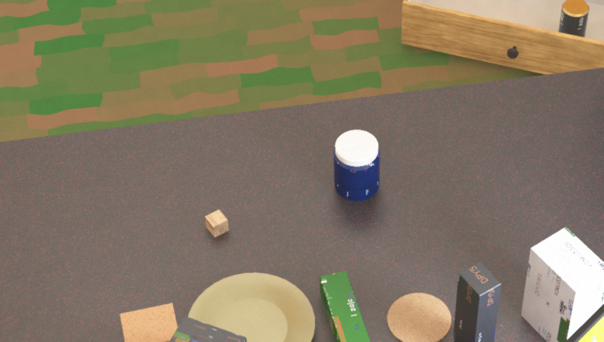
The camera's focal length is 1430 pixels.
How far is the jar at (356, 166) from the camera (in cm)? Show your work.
Real size ≈ 11.7 cm
Opposite edges: (356, 130), (356, 200)
Size in pixels = 200 - 130 = 70 px
Distance = focal length × real size / size in pixels = 1430 × 11.7 / 70 = 239.0 cm
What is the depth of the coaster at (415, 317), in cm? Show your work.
Real size ≈ 9.6 cm
Opposite edges: (387, 317), (450, 317)
Size in pixels = 450 - 387 = 63 px
Distance = focal length × real size / size in pixels = 1430 × 9.6 / 63 = 217.9 cm
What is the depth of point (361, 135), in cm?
229.9
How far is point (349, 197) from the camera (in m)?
2.331
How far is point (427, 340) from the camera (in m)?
2.152
